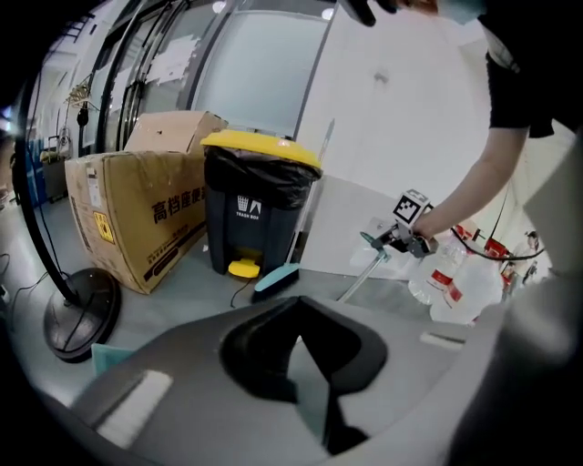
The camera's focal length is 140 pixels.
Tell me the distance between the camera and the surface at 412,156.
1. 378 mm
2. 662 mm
2. 662 mm
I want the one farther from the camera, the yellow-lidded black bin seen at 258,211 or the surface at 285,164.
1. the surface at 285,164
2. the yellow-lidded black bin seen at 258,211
2. the yellow-lidded black bin seen at 258,211
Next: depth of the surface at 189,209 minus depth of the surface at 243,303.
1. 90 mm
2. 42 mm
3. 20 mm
1. 90 mm
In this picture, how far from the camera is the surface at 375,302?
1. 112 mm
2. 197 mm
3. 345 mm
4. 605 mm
4. 605 mm
